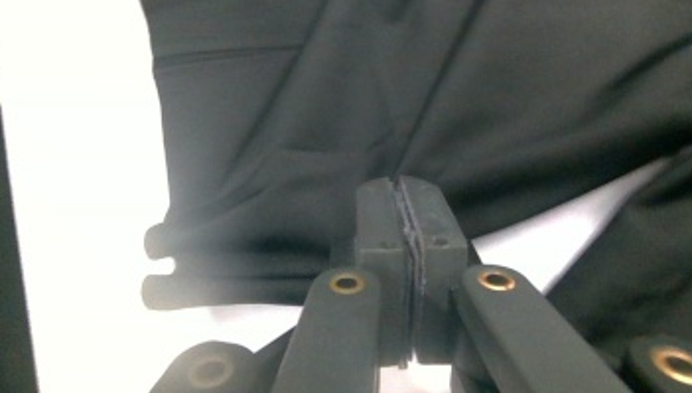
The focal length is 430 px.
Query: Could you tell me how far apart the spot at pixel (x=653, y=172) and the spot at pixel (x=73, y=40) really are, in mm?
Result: About 219 millimeters
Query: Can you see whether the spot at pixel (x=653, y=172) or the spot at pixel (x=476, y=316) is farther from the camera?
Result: The spot at pixel (x=653, y=172)
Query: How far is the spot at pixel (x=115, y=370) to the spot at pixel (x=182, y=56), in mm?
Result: About 114 millimeters
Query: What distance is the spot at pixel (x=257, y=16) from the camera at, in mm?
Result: About 174 millimeters
